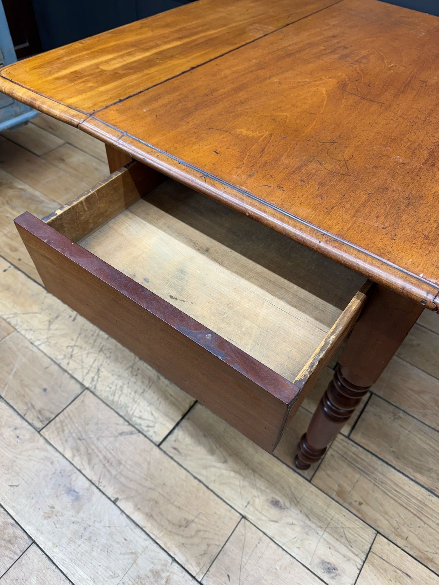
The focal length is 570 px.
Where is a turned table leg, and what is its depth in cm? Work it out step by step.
Position in the image: (358, 367)
Edge pixels: (300, 467), (399, 295)
Size in pixels = √((399 − 300)² + (467 − 295)²) = 198 px
True size ≈ 42.0 cm
Depth = focal length × true size ÷ size in pixels = 570 × 42.0 ÷ 198 = 120.9 cm
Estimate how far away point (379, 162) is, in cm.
116.6
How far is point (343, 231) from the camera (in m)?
1.024
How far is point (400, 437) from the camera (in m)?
1.643
